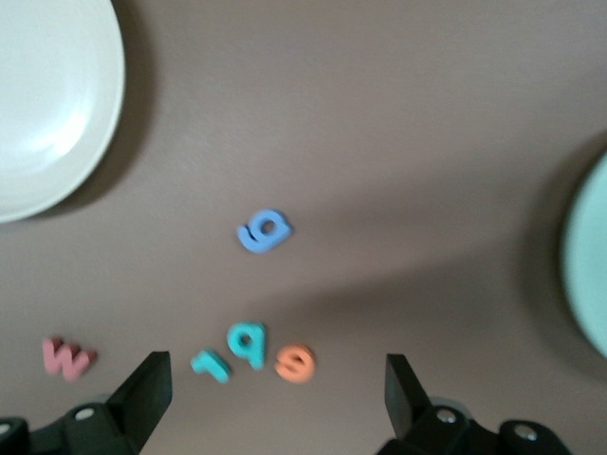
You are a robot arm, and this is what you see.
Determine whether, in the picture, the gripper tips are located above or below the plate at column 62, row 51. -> below
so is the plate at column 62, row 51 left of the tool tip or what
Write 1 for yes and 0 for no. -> 1
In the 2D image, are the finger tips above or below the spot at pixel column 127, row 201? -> below
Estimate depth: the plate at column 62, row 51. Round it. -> 24 cm
